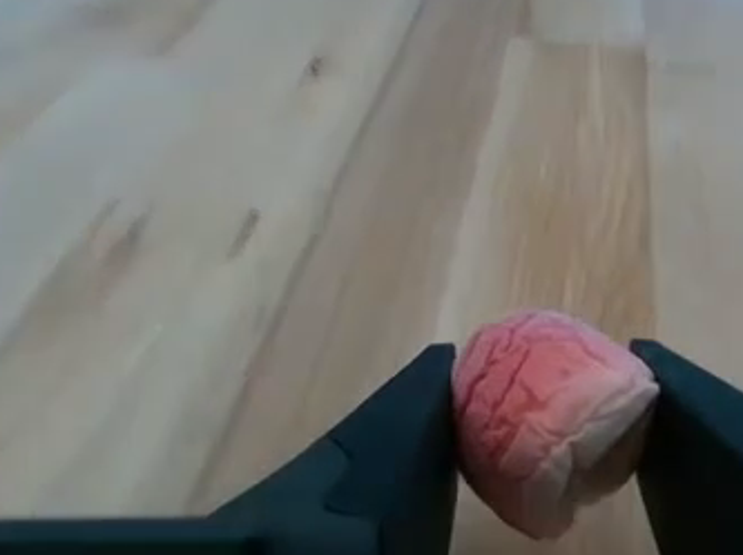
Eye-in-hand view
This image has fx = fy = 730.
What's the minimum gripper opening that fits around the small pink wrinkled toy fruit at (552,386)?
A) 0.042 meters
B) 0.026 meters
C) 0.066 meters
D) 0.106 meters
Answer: B
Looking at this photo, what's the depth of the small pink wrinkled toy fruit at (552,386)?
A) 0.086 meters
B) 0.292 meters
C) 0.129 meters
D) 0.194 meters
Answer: A
